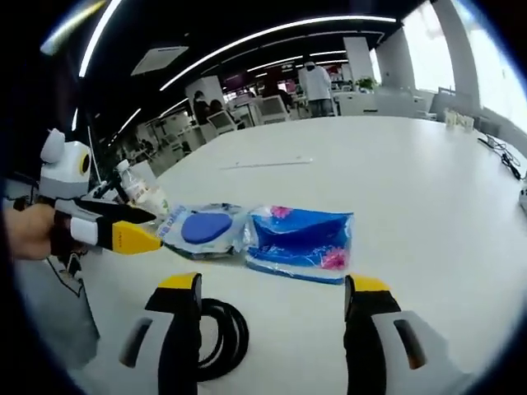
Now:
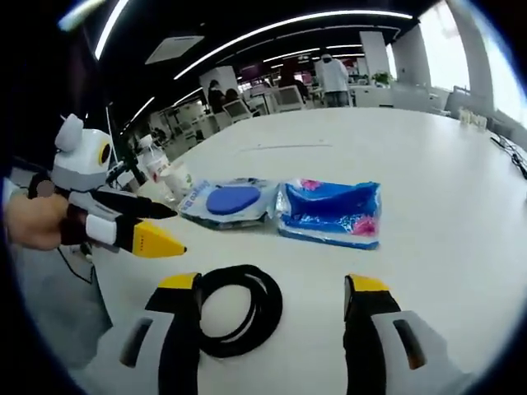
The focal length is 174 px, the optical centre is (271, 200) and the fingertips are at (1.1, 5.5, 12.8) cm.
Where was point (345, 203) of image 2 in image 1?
[314, 235]
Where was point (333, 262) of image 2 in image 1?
[301, 295]
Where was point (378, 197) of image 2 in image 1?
[348, 229]
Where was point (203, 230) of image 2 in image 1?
[178, 258]
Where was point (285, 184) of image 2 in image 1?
[252, 216]
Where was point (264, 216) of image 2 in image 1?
[232, 250]
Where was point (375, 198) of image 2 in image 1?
[346, 231]
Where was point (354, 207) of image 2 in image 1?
[324, 238]
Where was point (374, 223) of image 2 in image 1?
[344, 256]
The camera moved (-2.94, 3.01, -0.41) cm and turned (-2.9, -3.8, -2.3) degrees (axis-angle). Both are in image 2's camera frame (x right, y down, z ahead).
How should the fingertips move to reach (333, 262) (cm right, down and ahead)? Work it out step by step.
Same point in image 1: (301, 295)
Lens distortion: too large to triangulate
Depth ≈ 16.7 cm
Right of the camera ≈ 6.6 cm
Down from the camera ≈ 6.6 cm
Offset = (right, down, depth) - fingertips = (6.6, 6.6, 16.7) - (1.1, 5.5, 12.8) = (5.5, 1.1, 3.9) cm
If I closed now, would that point be between the fingertips? no
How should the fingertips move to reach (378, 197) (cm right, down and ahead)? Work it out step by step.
Same point in image 1: (348, 229)
Lens distortion: too large to triangulate
Depth ≈ 17.6 cm
Right of the camera ≈ 12.5 cm
Down from the camera ≈ -0.4 cm
Offset = (right, down, depth) - fingertips = (12.5, -0.4, 17.6) - (1.1, 5.5, 12.8) = (11.4, -5.9, 4.8) cm
If I closed now, would that point be between the fingertips? no
